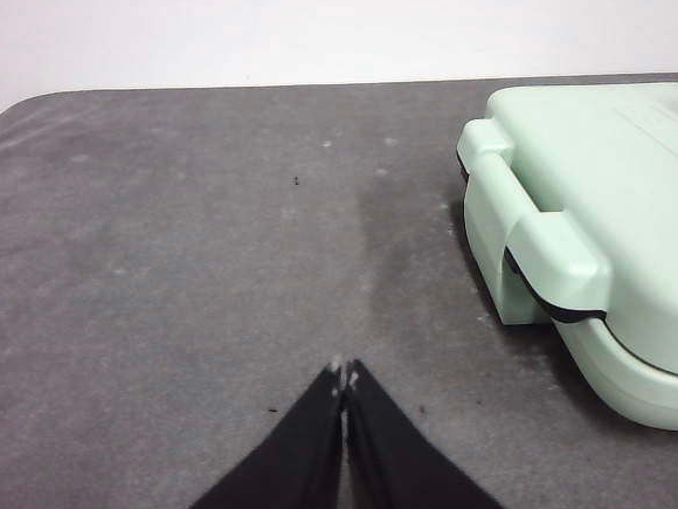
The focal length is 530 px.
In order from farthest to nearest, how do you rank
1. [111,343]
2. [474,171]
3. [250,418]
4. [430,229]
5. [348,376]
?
1. [430,229]
2. [474,171]
3. [111,343]
4. [250,418]
5. [348,376]

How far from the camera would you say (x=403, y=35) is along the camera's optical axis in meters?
0.666

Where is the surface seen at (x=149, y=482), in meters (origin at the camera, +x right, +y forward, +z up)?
(-0.082, 0.232, -0.098)

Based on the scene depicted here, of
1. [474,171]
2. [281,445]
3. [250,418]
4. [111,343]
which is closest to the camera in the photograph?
[281,445]

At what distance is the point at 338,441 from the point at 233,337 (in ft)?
0.684

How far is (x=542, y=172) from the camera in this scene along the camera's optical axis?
0.282 meters

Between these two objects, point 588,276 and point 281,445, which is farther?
point 588,276

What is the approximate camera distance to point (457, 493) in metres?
0.071

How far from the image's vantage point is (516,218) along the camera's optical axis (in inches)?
10.40

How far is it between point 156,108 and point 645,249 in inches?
22.24

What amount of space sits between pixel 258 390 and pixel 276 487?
20.4 centimetres

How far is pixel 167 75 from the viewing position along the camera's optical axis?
0.682 metres

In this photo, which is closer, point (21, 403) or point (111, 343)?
point (21, 403)

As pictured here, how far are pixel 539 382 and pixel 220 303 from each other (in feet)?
0.617

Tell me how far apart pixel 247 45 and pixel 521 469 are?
59.4 cm

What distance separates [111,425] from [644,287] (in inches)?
9.50

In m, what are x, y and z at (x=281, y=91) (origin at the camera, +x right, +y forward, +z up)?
(-0.073, 0.671, 0.206)

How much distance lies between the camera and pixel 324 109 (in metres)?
0.614

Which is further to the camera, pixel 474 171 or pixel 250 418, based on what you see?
pixel 474 171

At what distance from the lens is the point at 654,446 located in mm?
238

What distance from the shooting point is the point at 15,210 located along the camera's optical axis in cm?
43.2

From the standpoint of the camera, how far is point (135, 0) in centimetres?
63.3

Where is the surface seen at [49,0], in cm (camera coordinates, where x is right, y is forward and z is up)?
(-34.1, 63.0, 30.0)
